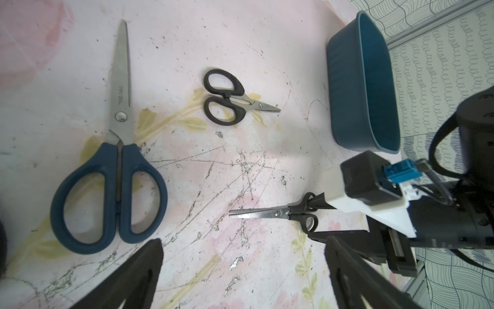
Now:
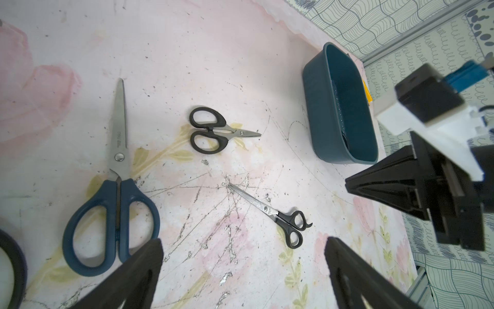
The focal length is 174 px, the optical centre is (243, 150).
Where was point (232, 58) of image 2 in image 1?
[253, 17]
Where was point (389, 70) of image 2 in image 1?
[414, 56]
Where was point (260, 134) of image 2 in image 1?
[279, 110]
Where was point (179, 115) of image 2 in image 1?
[192, 76]
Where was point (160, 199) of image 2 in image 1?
[168, 171]
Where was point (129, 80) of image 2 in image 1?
[134, 24]
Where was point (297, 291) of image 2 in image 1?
[307, 280]
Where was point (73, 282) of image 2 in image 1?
[65, 259]
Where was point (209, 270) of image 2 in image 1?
[219, 253]
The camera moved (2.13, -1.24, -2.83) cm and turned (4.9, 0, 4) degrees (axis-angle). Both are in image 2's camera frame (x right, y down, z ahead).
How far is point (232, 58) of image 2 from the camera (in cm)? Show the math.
In image 1: (253, 17)
Lens distortion: small, but non-square pixels can throw off triangulation
Depth by eye ≈ 28.5 cm
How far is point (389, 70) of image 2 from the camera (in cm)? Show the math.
In image 1: (414, 56)
Lens distortion: small, but non-square pixels can throw off triangulation
Depth by eye ≈ 67.0 cm
